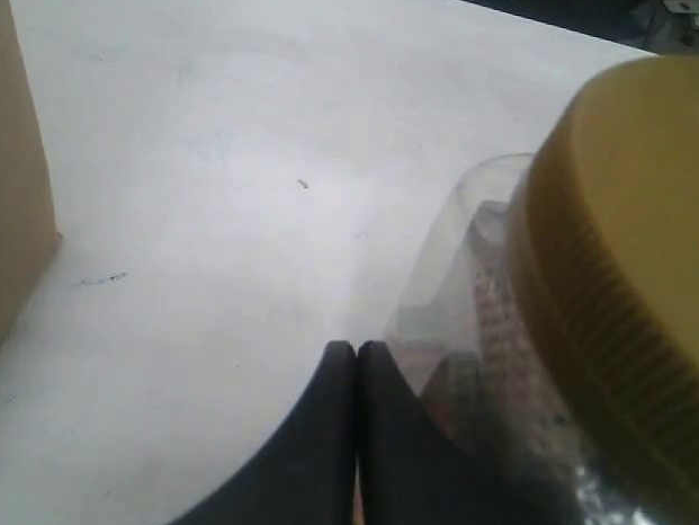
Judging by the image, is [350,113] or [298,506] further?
[350,113]

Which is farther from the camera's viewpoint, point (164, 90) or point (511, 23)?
point (511, 23)

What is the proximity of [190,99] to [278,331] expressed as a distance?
157mm

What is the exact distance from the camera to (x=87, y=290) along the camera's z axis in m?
0.221

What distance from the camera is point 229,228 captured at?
256mm

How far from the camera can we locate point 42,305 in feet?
0.700

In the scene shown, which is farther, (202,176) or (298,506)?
(202,176)

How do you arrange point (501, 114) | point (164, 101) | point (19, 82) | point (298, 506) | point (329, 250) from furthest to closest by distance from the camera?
point (501, 114) > point (164, 101) > point (329, 250) > point (19, 82) > point (298, 506)

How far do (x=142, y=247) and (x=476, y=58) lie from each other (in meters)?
0.295

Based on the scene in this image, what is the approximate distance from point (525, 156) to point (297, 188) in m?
0.151

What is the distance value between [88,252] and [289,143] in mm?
121

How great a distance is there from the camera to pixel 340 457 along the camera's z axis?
77mm

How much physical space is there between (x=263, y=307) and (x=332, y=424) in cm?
15.2

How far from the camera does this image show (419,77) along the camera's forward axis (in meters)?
0.378

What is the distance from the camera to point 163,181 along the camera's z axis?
0.265 metres

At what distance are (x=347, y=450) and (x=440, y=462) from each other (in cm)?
1.4

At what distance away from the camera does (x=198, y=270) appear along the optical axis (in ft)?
0.779

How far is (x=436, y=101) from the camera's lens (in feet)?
1.192

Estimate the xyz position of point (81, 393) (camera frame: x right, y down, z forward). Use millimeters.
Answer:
(-93, 45, 196)

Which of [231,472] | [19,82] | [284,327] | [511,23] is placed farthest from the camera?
[511,23]

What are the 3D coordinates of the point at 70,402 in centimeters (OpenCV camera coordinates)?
(-9.5, 4.8, 19.3)

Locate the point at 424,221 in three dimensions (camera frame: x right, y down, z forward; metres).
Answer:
(0.039, -0.021, 0.287)

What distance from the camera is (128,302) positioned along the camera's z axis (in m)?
0.221
